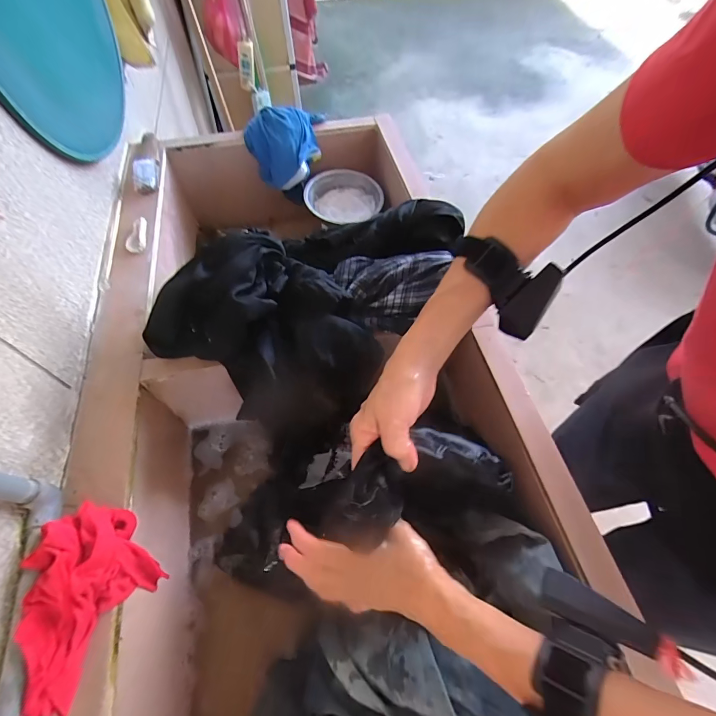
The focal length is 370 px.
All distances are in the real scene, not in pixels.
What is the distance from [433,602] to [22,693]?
33.7cm

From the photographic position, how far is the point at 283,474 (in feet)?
1.888

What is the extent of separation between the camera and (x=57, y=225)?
0.489m

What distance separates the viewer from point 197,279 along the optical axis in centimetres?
43.7

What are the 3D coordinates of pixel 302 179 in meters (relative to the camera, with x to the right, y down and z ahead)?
(-0.120, -0.387, 0.813)

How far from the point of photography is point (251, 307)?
43.3 cm

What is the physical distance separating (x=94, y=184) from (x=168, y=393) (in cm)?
37.5

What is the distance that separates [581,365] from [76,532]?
1.565m

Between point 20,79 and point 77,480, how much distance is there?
0.475 meters

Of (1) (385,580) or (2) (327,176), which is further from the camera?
(2) (327,176)

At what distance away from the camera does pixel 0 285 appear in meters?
0.379

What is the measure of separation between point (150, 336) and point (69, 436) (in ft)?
0.479

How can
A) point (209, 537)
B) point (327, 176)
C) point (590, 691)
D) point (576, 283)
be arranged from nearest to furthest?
1. point (590, 691)
2. point (209, 537)
3. point (327, 176)
4. point (576, 283)

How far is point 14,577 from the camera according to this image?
1.102ft

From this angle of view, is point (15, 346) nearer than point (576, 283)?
Yes

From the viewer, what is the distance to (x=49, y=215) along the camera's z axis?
0.475 m

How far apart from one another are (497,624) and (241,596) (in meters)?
0.372

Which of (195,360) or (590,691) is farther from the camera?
(195,360)

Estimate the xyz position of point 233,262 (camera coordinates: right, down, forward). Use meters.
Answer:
(-0.148, -0.114, 0.445)

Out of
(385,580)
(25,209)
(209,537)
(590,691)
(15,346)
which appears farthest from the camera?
(209,537)

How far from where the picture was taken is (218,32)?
4.559 feet

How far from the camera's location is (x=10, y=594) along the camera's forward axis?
12.95 inches

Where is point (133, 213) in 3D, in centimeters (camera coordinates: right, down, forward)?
(-38.3, -24.7, 63.8)
